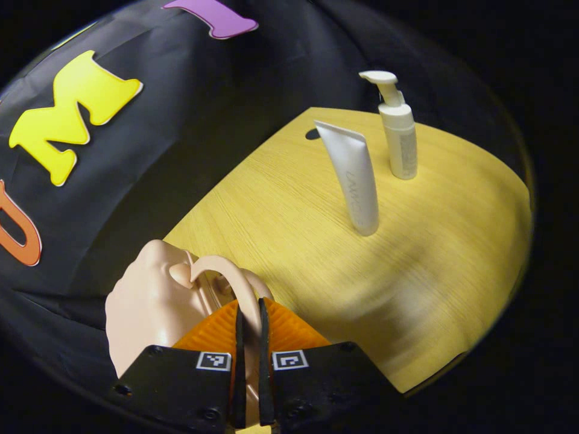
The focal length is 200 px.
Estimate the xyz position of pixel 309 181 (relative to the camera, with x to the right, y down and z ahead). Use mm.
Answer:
(38, -72, 337)

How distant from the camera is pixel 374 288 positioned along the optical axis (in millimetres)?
191

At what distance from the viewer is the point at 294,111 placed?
1.558 feet

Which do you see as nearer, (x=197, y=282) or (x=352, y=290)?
(x=197, y=282)

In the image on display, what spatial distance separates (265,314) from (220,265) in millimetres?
58

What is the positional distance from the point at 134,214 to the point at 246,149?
355 millimetres

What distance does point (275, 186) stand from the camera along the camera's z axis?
0.369 m

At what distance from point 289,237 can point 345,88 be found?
0.598 m

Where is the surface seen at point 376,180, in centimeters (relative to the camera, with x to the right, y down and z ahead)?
(13.9, -6.4, 27.7)

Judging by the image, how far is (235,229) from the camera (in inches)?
13.64

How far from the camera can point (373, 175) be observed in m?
0.151

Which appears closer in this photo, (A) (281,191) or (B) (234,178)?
(A) (281,191)

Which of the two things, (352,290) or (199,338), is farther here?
(352,290)

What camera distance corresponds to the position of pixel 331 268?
229mm

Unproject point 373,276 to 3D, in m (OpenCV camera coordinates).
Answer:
(0.101, 0.077, 0.200)

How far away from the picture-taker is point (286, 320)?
0.337 ft

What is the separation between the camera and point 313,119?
1.503 ft

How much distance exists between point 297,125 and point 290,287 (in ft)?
1.496

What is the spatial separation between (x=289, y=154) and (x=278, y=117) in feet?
0.512

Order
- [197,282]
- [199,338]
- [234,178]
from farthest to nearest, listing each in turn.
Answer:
[234,178], [197,282], [199,338]

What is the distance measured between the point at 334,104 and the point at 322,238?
1.741ft

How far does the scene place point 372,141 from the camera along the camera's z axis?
326 millimetres

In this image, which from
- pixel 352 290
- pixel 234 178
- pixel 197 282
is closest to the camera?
pixel 197 282
